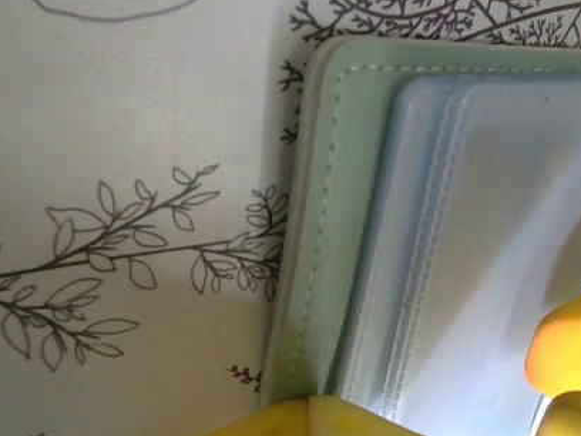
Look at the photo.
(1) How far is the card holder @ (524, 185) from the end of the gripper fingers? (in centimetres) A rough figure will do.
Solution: About 6 cm.
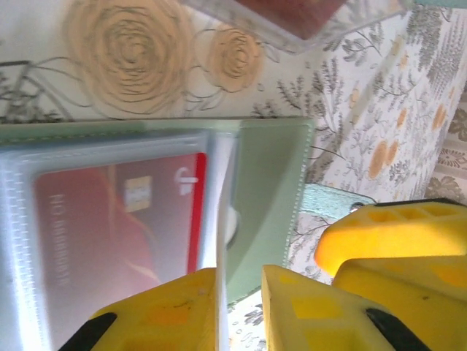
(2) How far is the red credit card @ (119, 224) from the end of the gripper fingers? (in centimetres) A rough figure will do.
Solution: About 4 cm.
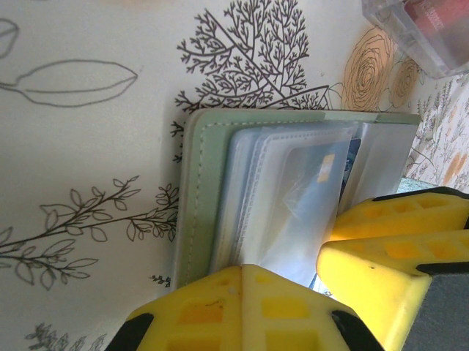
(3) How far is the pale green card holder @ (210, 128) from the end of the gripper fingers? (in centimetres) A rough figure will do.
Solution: About 5 cm.
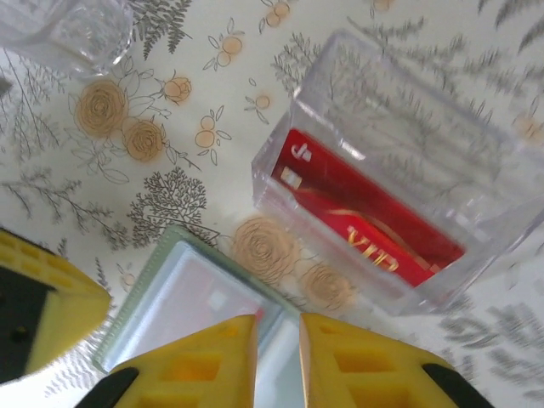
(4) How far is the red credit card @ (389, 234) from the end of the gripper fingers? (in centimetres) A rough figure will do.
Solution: About 8 cm.
